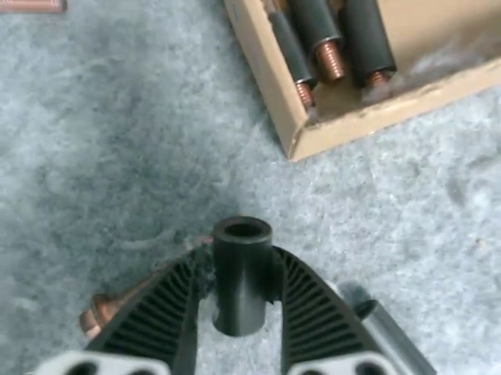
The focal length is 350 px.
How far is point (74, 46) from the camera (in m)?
0.172
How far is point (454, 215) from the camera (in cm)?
15.4
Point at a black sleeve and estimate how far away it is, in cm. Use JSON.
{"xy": [243, 273], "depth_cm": 10.8}
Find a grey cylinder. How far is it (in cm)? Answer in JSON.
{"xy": [387, 339], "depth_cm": 13.4}
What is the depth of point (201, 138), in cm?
16.3
